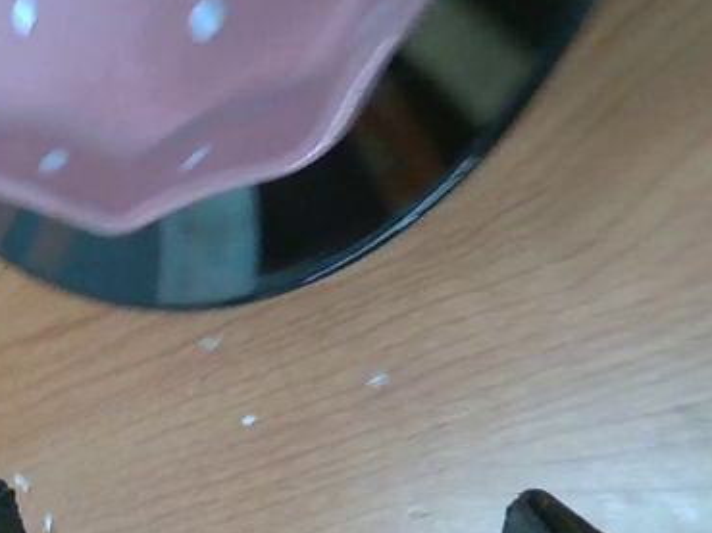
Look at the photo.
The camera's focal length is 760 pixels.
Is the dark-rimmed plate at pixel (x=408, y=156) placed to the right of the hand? yes
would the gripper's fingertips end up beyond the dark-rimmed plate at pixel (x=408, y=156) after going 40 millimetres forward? no
